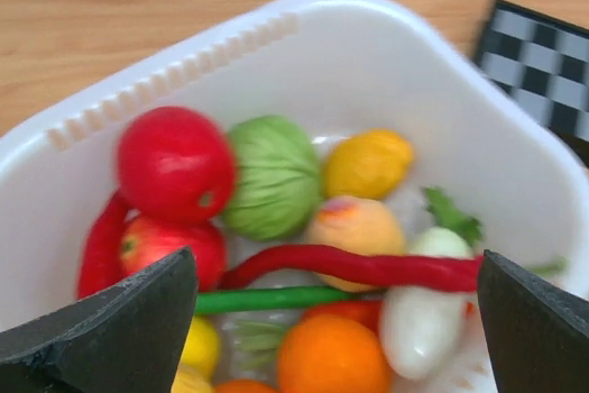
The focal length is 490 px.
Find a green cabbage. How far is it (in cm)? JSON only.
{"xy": [276, 174], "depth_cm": 35.3}
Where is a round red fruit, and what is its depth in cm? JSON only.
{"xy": [174, 163], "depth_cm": 29.0}
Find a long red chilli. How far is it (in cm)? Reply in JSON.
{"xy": [351, 264], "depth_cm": 33.7}
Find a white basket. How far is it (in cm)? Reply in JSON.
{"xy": [330, 20], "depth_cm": 36.9}
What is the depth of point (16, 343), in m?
0.08
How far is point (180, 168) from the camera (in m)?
0.29
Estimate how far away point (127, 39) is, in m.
0.52
